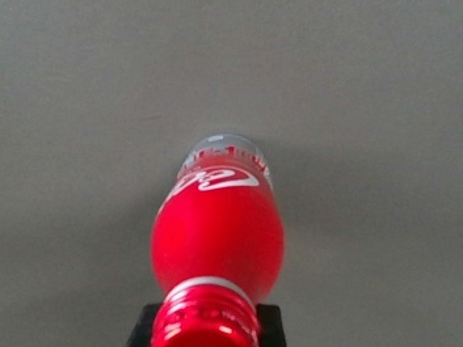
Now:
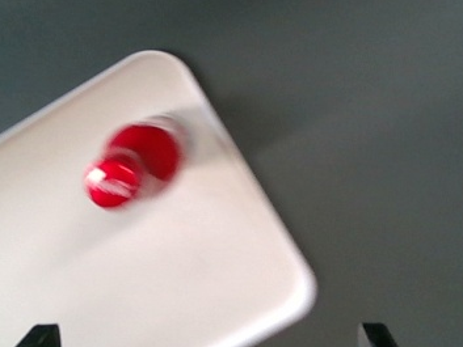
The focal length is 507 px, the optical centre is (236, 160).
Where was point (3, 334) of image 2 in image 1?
out of view
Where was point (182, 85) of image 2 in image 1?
out of view
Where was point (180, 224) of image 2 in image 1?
out of view
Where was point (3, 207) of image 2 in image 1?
out of view
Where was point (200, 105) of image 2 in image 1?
out of view
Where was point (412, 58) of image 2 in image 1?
out of view
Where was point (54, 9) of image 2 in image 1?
out of view
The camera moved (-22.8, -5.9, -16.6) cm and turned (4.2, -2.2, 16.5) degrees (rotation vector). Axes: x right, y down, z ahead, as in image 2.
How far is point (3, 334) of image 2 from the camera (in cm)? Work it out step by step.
In image 1: out of view, so can't triangulate
Depth by eye ≈ 44.9 cm
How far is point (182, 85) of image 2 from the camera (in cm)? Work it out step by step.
In image 1: out of view, so can't triangulate
Depth by eye ≈ 42.4 cm
